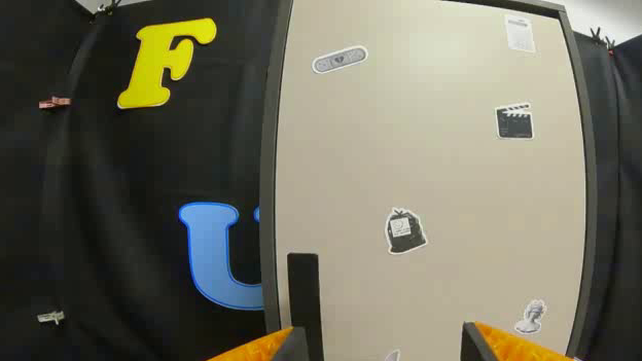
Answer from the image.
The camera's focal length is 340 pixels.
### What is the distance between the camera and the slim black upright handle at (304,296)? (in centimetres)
Approximately 32.6 centimetres

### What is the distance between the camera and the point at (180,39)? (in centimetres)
Approximately 94.2 centimetres

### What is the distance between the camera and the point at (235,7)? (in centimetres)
Approximately 94.0 centimetres

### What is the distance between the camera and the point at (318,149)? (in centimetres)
Approximately 33.9 centimetres

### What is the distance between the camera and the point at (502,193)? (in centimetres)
Approximately 30.9 centimetres

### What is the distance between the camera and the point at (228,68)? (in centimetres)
Approximately 90.1 centimetres

